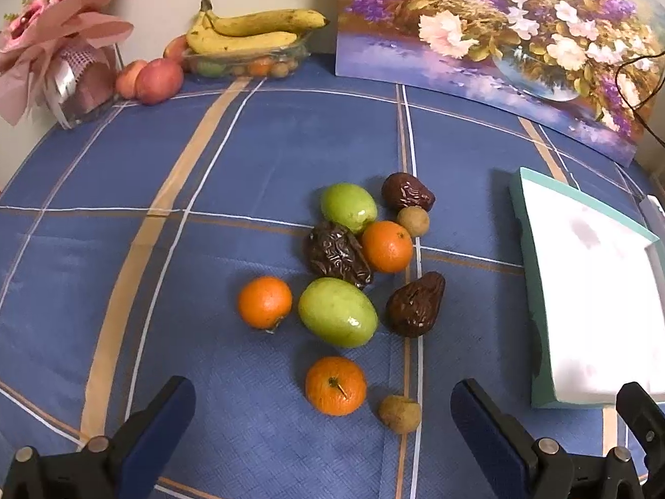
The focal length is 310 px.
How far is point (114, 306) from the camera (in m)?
0.212
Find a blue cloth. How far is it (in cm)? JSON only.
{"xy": [271, 491], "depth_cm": 15.9}
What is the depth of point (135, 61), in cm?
33.2
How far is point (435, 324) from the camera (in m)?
0.210
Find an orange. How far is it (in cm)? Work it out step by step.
Location: (335, 380)
Endpoints: (305, 386), (366, 386)
Apparent span = 366 - 305 = 61 px
Physical span ≈ 3.5 cm
Distance = focal length × physical span / apparent span = 310 × 3.5 / 61 = 17.8 cm
